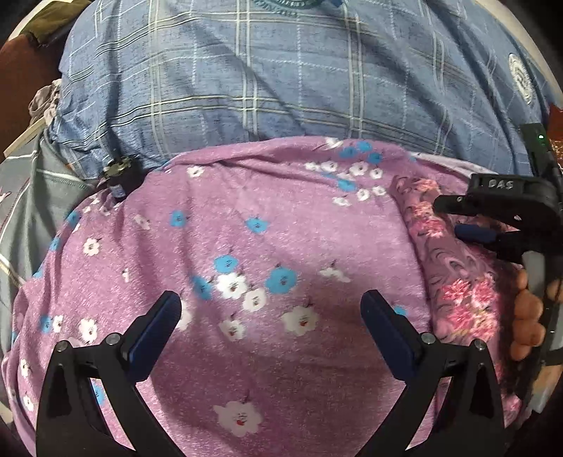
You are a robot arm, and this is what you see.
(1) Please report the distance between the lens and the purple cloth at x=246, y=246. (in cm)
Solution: Roughly 18.3 cm.
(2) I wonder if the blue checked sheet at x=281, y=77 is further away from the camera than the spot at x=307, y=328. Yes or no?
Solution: Yes.
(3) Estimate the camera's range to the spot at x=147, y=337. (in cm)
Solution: Roughly 7.0 cm.
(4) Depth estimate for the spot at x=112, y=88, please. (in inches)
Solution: Roughly 8.8 in.
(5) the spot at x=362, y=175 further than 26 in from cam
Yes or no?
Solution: No.
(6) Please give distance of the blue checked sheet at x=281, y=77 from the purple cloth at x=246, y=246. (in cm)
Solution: Roughly 21.8 cm.
